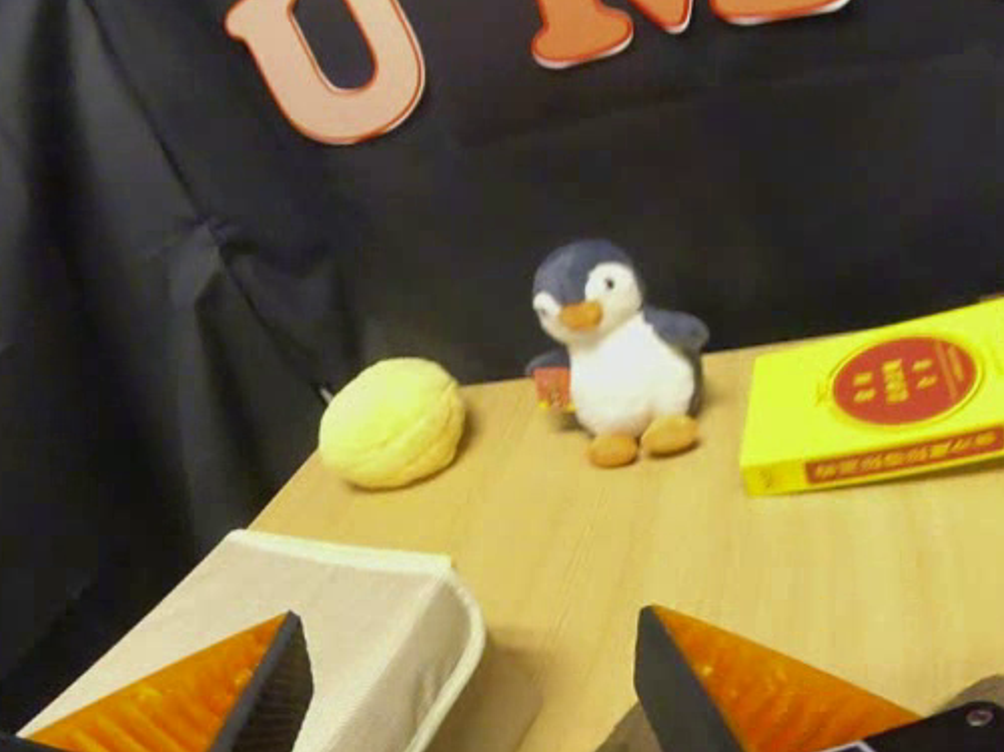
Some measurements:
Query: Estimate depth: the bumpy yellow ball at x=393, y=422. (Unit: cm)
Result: Around 65.6 centimetres.
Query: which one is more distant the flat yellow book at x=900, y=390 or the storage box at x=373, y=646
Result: The flat yellow book.
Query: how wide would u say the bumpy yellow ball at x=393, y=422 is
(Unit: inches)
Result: Around 6.1 inches.
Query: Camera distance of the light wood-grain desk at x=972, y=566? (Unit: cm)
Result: Around 32.2 centimetres.
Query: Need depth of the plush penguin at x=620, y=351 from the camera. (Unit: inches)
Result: Around 23.0 inches.
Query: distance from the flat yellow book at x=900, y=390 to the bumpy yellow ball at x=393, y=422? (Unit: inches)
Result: Around 18.6 inches.
